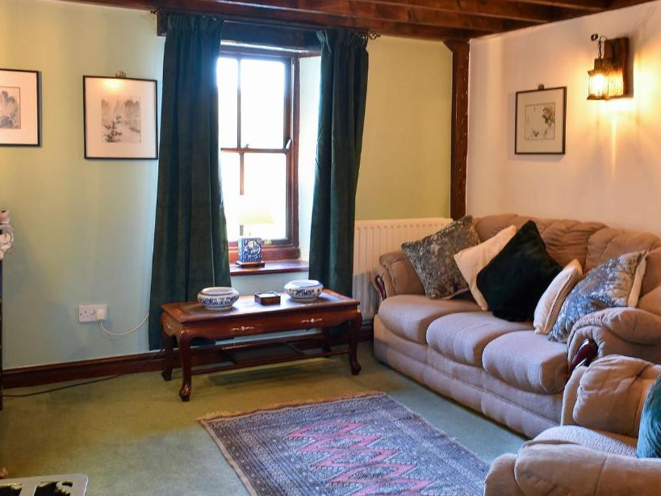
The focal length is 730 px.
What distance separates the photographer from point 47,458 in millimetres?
3357

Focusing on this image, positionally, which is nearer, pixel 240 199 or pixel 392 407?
pixel 392 407

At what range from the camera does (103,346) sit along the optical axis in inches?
182

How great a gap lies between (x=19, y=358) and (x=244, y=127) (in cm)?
211

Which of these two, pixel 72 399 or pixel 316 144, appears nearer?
pixel 72 399

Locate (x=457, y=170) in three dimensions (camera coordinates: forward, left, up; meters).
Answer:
(5.70, -0.98, 0.60)

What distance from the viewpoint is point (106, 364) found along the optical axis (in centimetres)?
461

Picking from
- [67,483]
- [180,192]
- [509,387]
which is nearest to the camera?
[67,483]

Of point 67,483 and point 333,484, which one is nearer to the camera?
point 67,483

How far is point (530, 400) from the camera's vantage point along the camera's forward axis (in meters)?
3.56

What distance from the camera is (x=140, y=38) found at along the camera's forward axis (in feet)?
14.9

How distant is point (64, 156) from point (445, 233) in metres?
2.47

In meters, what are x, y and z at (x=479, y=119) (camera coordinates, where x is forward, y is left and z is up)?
(5.58, -1.13, 0.98)

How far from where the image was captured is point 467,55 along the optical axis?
18.5 feet

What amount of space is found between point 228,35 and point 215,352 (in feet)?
6.81

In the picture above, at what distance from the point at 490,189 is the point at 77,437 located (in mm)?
3412

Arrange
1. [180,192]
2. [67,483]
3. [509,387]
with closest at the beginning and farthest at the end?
[67,483] → [509,387] → [180,192]

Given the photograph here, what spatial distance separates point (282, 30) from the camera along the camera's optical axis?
4954mm

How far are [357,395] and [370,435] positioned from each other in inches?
24.4

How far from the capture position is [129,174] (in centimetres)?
460

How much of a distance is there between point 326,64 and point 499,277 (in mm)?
1881

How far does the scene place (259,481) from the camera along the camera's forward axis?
3129 millimetres

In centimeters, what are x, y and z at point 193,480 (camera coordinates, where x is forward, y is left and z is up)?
(316, 59, -100)
